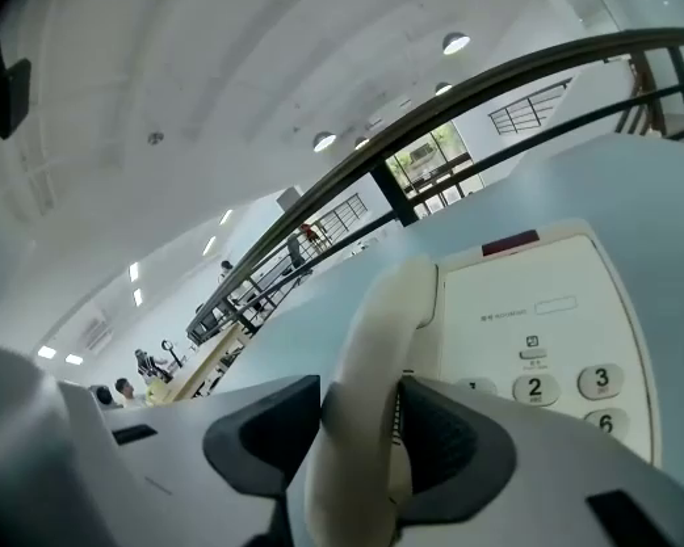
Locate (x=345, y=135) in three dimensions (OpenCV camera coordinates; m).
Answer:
(0.046, -4.448, 5.680)

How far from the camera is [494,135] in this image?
4624 mm

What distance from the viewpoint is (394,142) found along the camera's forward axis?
1.691ft

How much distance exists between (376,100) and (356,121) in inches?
34.61

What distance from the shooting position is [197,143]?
9.302 feet

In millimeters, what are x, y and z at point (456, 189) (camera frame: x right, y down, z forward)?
(4256, -3235, 6447)

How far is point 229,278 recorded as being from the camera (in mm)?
1184

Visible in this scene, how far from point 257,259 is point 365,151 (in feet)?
2.408

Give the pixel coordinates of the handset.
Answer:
(370, 392)

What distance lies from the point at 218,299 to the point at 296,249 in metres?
3.221

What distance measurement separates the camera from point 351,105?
4.653 m

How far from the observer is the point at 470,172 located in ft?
1.635

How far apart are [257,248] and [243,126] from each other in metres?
4.083

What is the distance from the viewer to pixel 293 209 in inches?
29.94

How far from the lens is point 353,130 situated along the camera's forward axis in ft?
18.091
